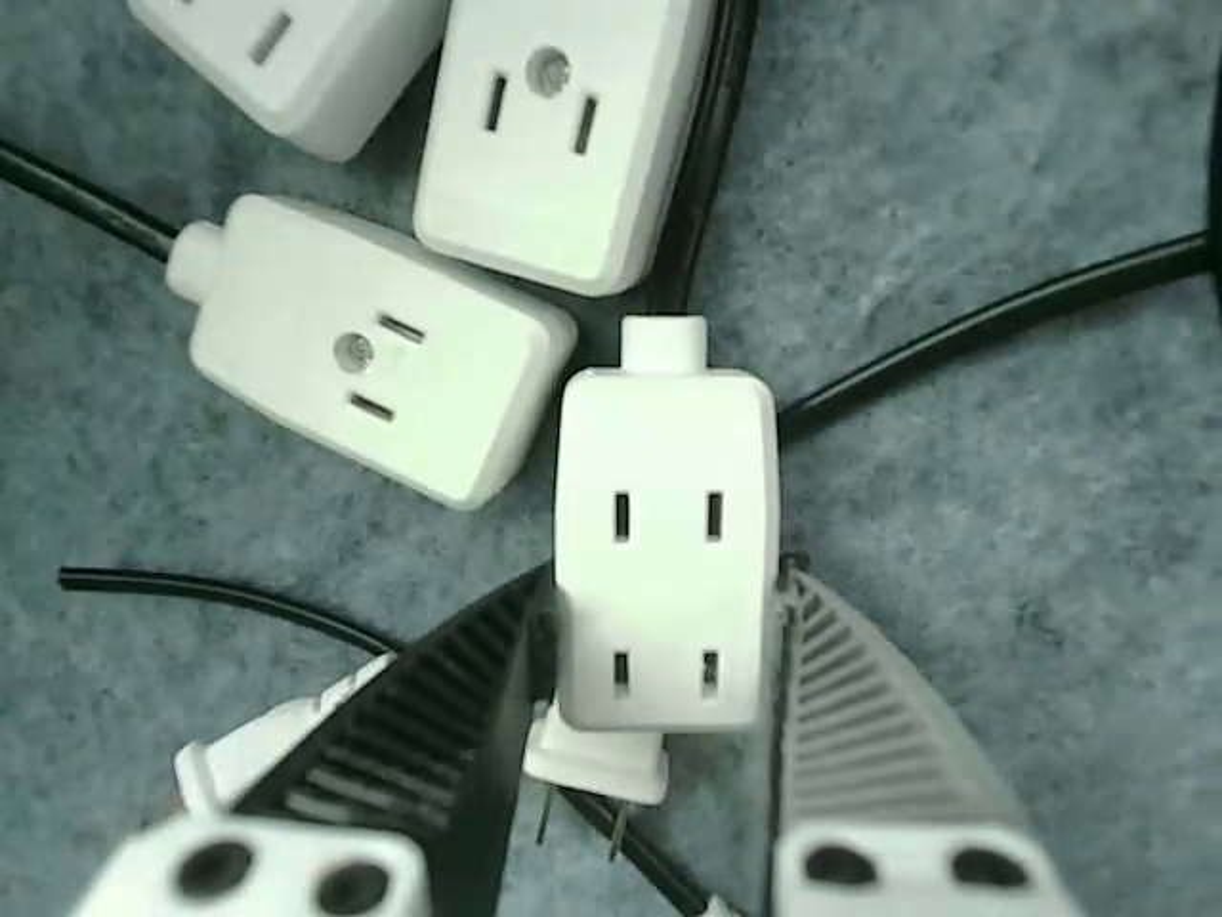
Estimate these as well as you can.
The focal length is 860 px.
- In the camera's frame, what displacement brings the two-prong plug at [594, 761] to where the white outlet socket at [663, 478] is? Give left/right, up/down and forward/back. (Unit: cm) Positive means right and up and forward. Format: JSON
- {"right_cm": 0.9, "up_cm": 4.1, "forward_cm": -1.6}
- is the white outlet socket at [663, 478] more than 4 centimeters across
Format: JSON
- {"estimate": false}
